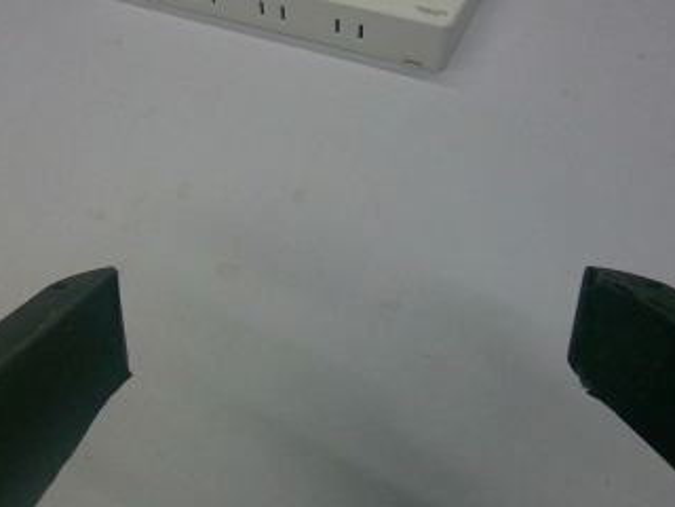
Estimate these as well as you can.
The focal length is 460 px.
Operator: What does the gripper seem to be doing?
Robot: Hovering open over a surface, holding nothing
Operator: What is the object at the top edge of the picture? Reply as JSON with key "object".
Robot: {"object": "white power strip"}
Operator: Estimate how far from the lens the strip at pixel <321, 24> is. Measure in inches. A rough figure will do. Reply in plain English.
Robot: The camera depth at the strip at pixel <321, 24> is 9 inches.
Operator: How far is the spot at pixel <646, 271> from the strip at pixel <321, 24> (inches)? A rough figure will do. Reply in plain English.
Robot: In the real scene, the spot at pixel <646, 271> and the strip at pixel <321, 24> are separated by 7 inches, point to point.
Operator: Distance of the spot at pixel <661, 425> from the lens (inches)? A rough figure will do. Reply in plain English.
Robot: The spot at pixel <661, 425> lies at roughly 3 inches from the camera.
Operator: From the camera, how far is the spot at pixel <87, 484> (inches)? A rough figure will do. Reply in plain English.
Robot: Measured from the camera, the spot at pixel <87, 484> is 5 inches away.
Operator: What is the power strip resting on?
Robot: A pale, flat surface
